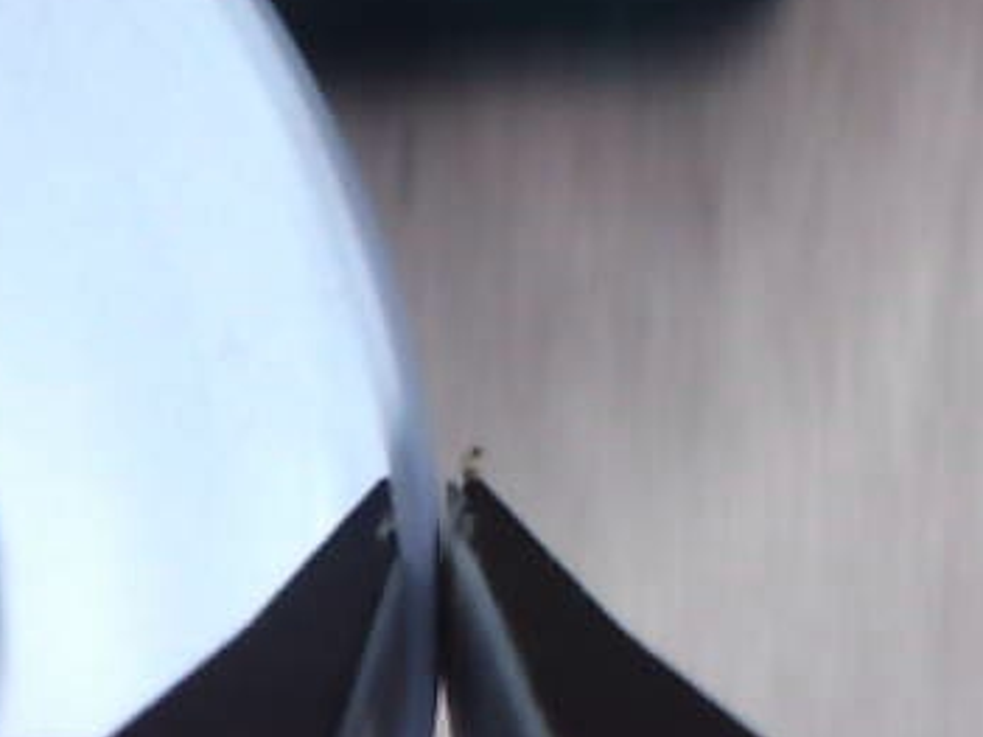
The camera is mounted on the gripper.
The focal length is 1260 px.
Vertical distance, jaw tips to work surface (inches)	4.4
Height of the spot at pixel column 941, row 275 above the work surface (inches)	0.0
